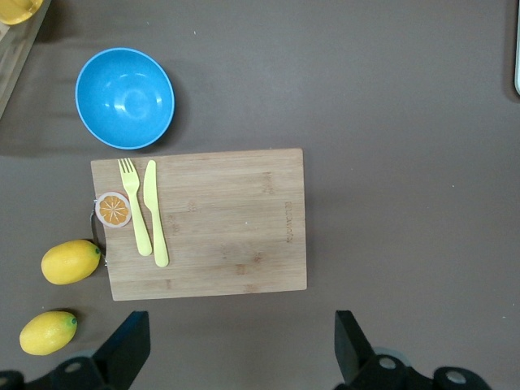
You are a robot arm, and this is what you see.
(1) Identify whether the yellow knife at (150, 175) is left or right of the gripper in the image.
a) left b) right
Solution: a
(2) Give me the fingertip distance to the blue bowl at (125, 97).
a) 414 millimetres b) 807 millimetres
Solution: a
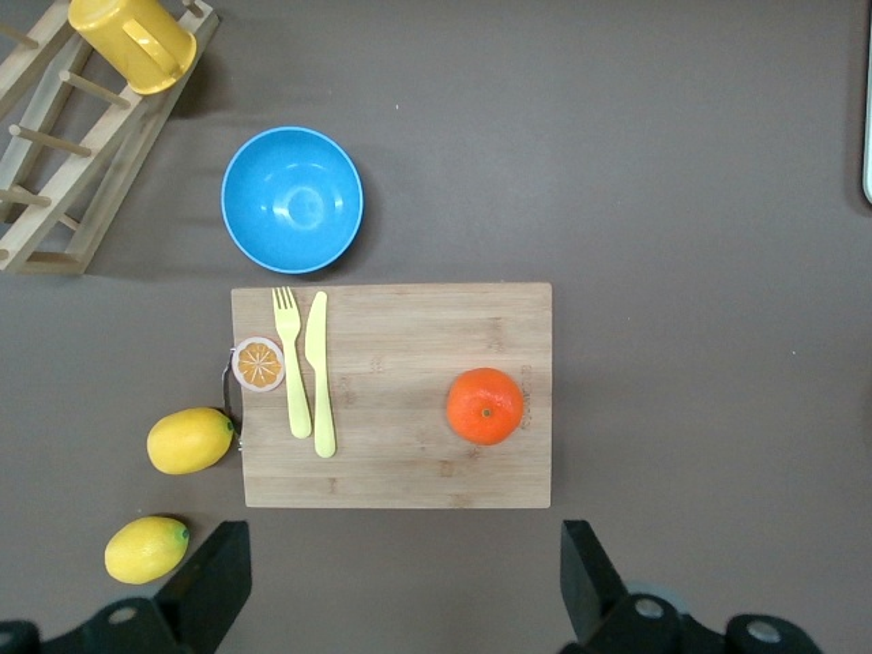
(3) Identify whether the blue bowl at (292, 191) is left or right of the gripper in the image.
a) right b) left
Solution: b
(4) Give me the fingertip distance to the orange at (485, 401).
a) 329 millimetres b) 166 millimetres c) 651 millimetres
Solution: a
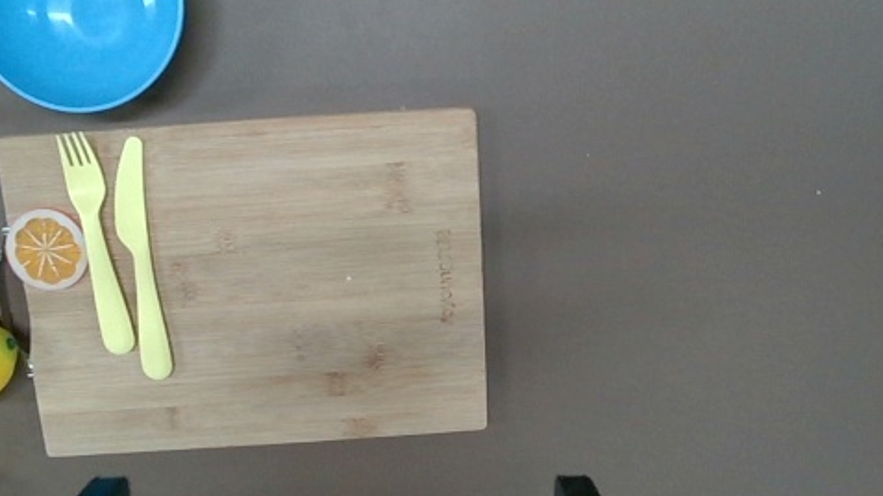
(5) Identify whether the orange-slice disc at (43, 245) is left or right of the gripper in the image.
a) right b) left
Solution: b
(6) Give me the fingertip distance to the yellow knife at (130, 176).
a) 713 millimetres b) 2552 millimetres c) 1349 millimetres d) 377 millimetres
Solution: d
